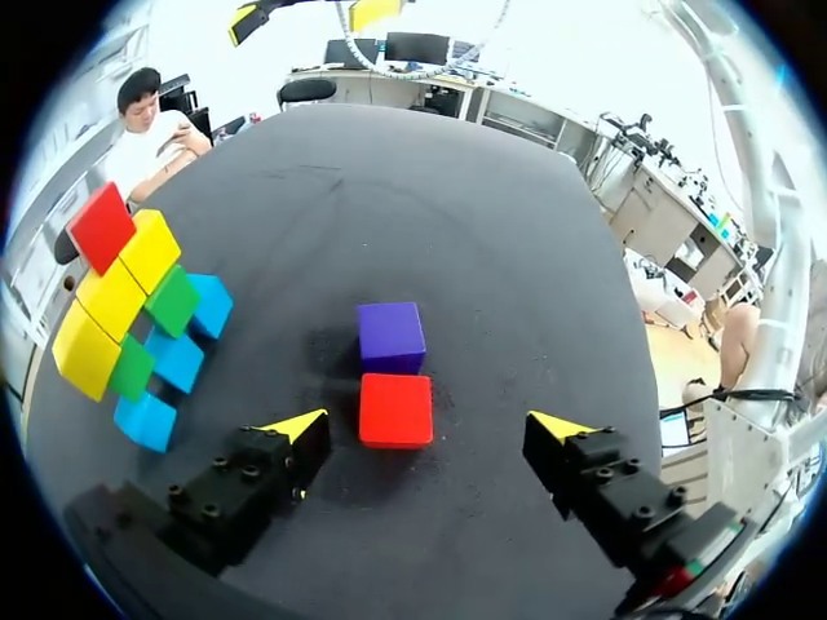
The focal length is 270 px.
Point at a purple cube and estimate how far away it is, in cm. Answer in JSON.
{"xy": [390, 336], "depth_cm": 12.9}
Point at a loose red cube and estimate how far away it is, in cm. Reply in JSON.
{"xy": [397, 408], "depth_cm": 11.1}
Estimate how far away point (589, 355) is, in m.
0.18
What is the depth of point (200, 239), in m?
0.19
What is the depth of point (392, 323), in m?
0.13
